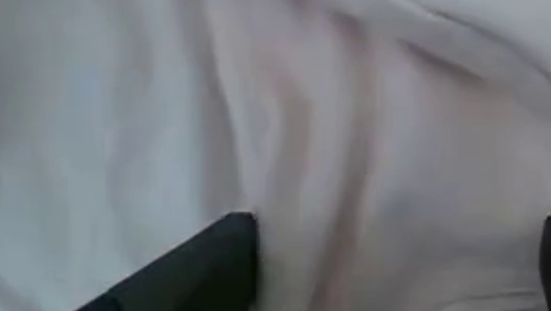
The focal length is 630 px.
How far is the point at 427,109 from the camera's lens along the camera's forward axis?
0.108m

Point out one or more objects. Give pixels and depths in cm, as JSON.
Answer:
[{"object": "pale pink garment", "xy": [369, 76], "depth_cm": 11.0}]

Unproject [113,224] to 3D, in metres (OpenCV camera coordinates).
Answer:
(-0.030, 0.013, 0.122)

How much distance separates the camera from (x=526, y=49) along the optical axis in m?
0.099

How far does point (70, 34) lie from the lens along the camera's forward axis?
12.0 centimetres

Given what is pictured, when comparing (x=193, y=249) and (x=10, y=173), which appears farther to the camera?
(x=10, y=173)

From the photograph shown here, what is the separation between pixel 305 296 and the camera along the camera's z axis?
11.2 cm

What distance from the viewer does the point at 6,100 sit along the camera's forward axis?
0.410 ft

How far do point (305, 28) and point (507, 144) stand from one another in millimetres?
42

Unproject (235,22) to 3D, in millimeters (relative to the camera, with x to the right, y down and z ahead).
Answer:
(-7, -24, 114)

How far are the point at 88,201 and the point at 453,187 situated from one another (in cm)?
6.8

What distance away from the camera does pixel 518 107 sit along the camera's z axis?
0.352ft

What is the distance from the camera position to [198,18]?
117mm

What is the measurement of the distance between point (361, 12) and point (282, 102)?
2.1cm

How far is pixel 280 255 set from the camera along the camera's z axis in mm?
112

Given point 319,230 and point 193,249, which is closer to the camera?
point 193,249

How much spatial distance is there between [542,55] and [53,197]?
0.305 ft
